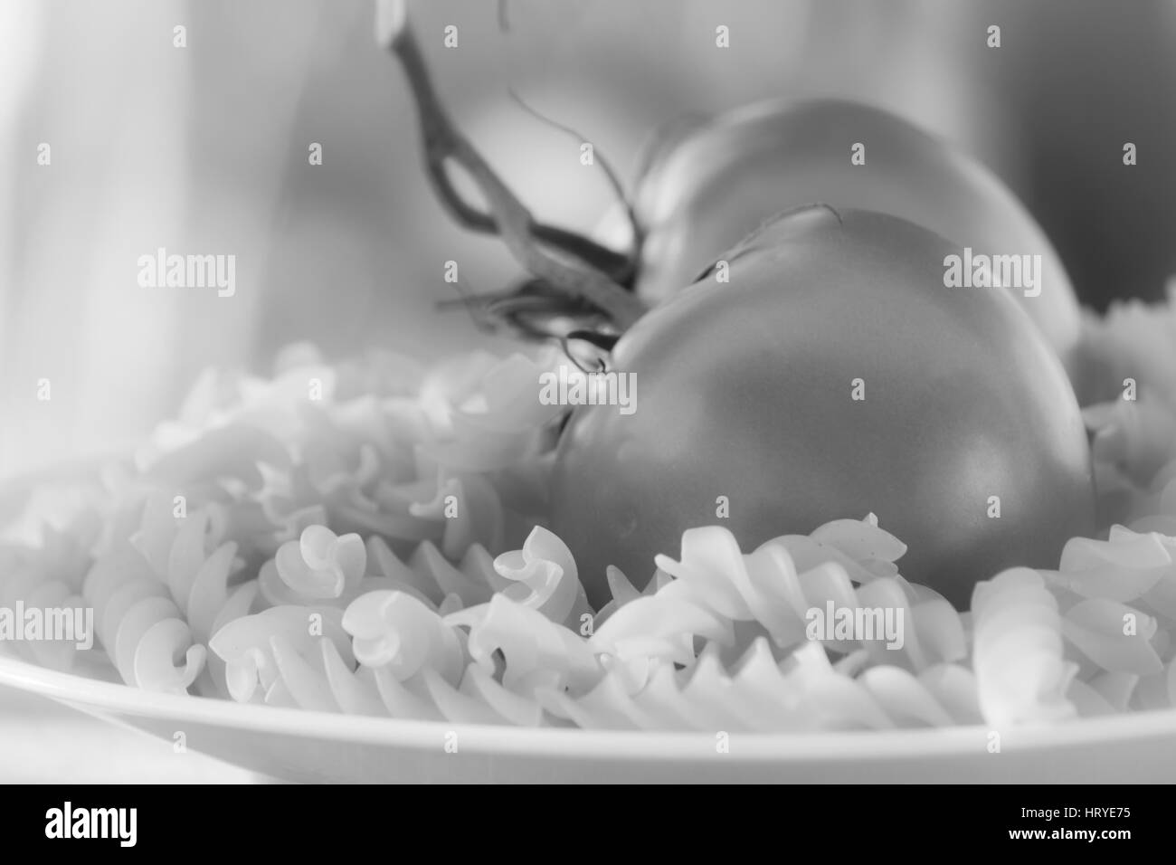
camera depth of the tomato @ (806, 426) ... 25 cm
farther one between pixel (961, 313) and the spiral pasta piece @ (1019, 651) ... pixel (961, 313)
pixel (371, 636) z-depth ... 24 cm
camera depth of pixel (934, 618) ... 24 cm
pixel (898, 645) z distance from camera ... 23 cm
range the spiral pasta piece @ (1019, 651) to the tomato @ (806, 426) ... 5 cm
